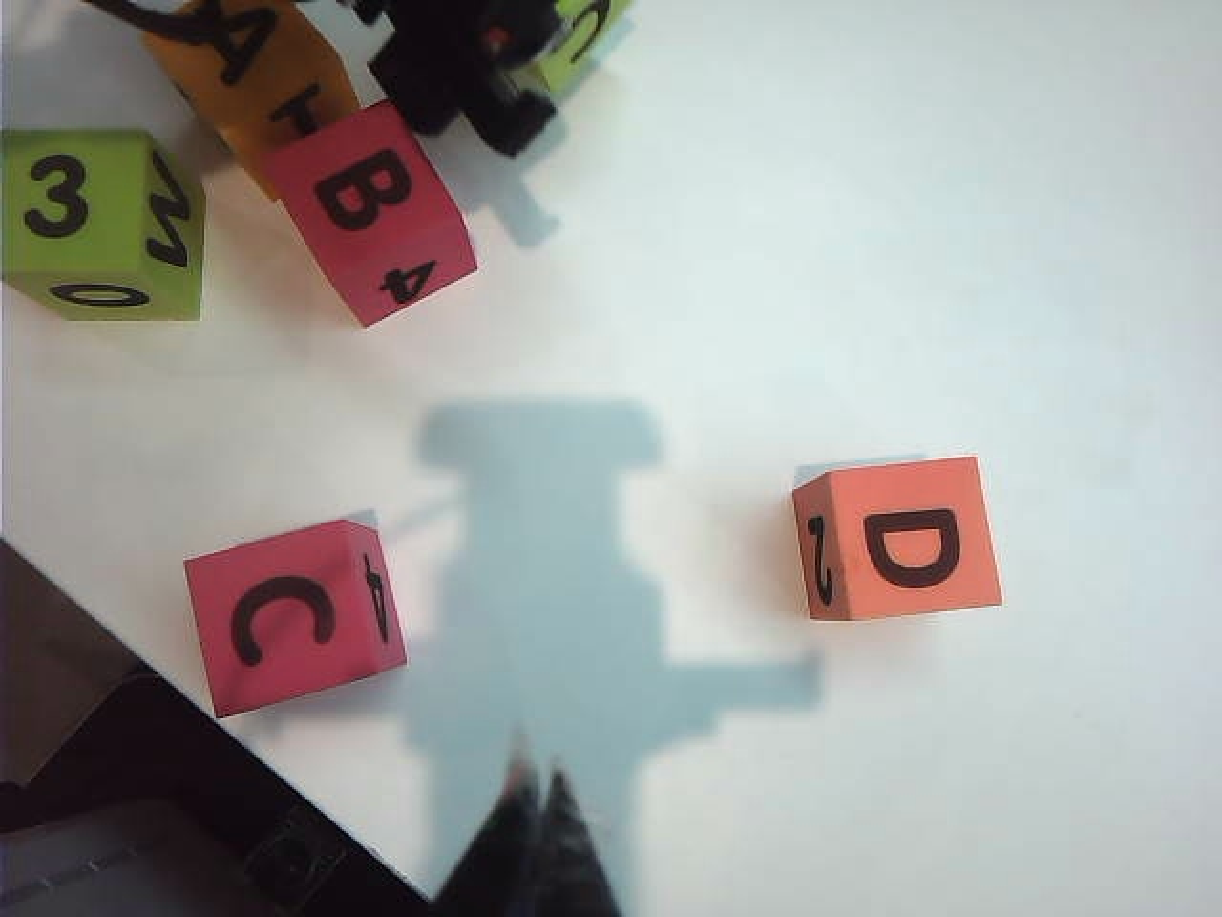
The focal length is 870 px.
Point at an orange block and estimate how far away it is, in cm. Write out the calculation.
Location: (892, 535)
Edge pixels: (800, 550), (988, 529)
Apparent size = sqrt((988 - 800)^2 + (550 - 529)^2) = 189 px
Real size ≈ 6.6 cm
Depth = focal length * real size / apparent size = 870 * 6.6 / 189 = 30.4 cm
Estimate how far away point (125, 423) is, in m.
0.33
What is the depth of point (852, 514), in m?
0.29
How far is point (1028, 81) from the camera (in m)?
0.38
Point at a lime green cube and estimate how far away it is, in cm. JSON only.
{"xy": [575, 56], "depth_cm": 35.4}
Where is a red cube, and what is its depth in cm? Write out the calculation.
Location: (375, 214)
Edge pixels: (310, 246), (436, 175)
Apparent size = sqrt((436 - 310)^2 + (246 - 175)^2) = 145 px
Real size ≈ 5.0 cm
Depth = focal length * real size / apparent size = 870 * 5.0 / 145 = 30.0 cm
